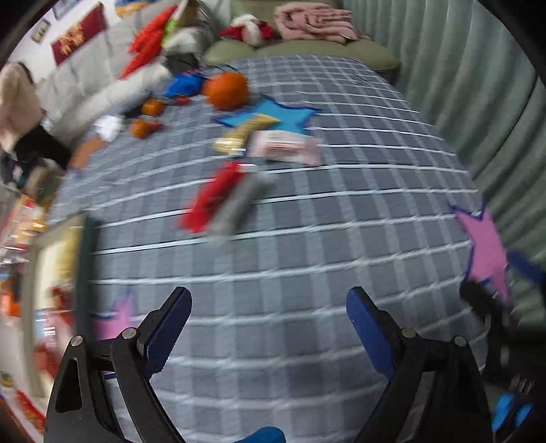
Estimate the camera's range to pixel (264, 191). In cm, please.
21.9 cm from the camera.
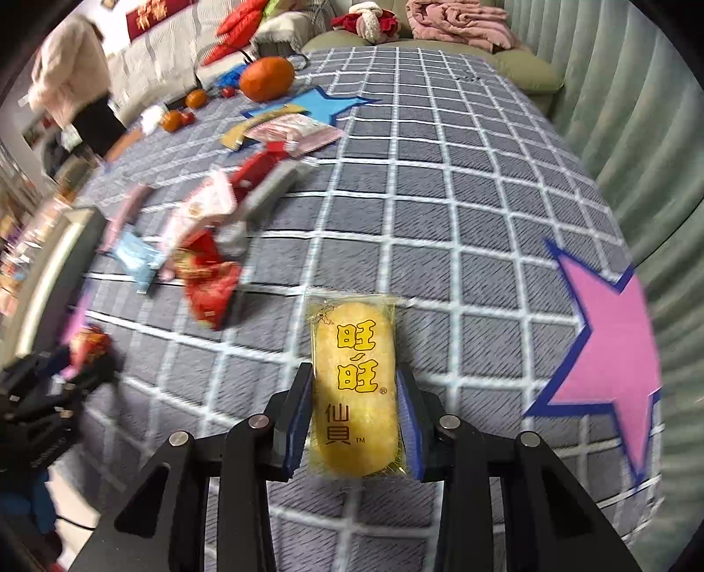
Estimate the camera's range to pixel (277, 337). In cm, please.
13.8 cm from the camera.
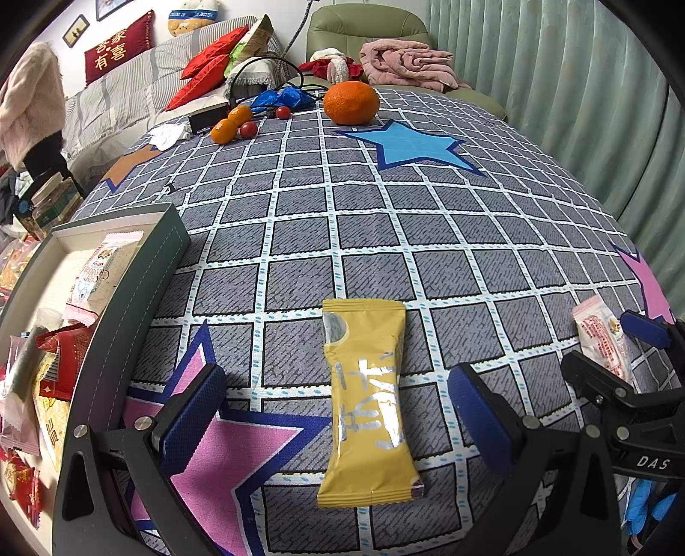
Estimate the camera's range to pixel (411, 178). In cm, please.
20.1 cm from the camera.
